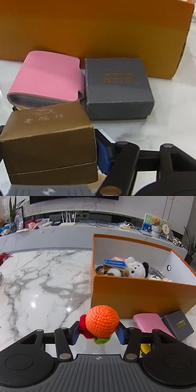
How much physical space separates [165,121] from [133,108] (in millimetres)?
51

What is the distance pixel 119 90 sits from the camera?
8.93 inches

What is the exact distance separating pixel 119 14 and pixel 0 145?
0.189m

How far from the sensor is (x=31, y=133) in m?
0.106

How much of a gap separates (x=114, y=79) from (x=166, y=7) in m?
0.102

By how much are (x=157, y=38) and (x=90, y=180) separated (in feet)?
0.613

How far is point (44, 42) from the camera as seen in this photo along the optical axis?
0.267 metres

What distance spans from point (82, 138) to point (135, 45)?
0.578 ft

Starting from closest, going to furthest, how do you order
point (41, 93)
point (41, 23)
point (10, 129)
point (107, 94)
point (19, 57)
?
point (10, 129) → point (41, 93) → point (107, 94) → point (41, 23) → point (19, 57)

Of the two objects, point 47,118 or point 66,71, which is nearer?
point 47,118

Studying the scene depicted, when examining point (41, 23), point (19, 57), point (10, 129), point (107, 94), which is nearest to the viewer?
point (10, 129)

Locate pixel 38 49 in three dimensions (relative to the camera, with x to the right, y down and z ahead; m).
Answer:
(-0.082, -0.068, 0.277)

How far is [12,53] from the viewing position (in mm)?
290

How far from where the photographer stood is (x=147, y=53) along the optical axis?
0.855 ft

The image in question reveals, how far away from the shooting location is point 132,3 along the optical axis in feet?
0.696

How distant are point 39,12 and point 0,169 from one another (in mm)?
188

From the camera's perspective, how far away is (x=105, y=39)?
9.96 inches

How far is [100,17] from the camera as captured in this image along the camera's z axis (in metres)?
0.230

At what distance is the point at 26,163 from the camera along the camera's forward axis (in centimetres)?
10.8

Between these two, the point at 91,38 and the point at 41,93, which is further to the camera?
the point at 91,38

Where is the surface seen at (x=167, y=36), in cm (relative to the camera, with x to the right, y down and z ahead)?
(8.6, -7.1, 23.6)

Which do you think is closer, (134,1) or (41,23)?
(134,1)

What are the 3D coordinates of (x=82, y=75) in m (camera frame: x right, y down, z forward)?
(-0.019, -0.028, 0.256)
